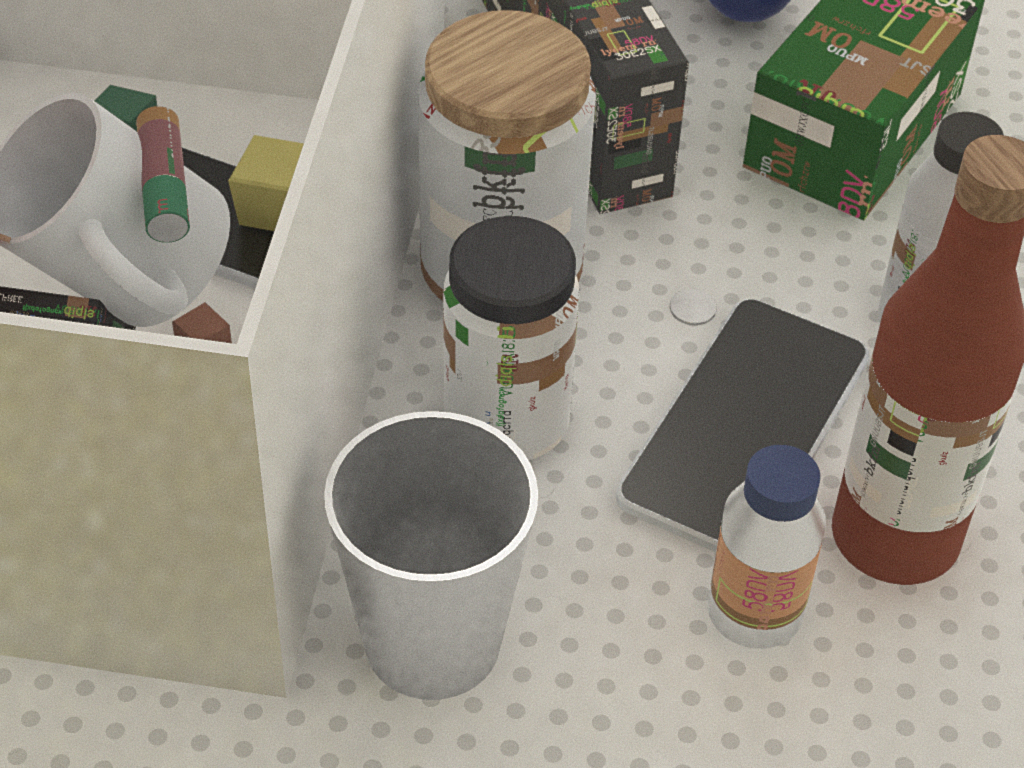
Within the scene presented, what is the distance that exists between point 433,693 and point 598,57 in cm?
33.4

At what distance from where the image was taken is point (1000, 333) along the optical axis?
30.77 inches

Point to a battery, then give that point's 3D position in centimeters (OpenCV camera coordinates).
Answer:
(163, 175), at (-14.6, -8.7, 82.9)

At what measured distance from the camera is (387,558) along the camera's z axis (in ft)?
2.819

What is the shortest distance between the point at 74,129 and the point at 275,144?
0.498 feet

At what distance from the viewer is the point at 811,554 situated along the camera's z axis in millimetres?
827

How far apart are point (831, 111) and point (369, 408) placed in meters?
0.281

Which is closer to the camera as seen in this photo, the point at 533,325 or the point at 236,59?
the point at 533,325

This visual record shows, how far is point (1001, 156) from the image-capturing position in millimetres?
741

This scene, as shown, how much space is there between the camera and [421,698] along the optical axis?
2.784 feet

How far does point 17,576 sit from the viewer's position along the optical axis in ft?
2.654

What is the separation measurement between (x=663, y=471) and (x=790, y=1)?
0.372 m

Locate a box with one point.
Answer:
(858, 95)

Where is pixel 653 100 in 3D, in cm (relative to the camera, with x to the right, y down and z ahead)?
(7.1, -14.2, 99.5)

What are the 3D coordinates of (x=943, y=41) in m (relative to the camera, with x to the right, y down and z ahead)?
(0.226, -0.179, 1.039)

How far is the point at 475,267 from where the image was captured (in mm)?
861

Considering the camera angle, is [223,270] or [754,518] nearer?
[754,518]

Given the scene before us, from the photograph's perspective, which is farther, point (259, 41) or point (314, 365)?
point (259, 41)

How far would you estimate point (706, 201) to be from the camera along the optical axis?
1.054m
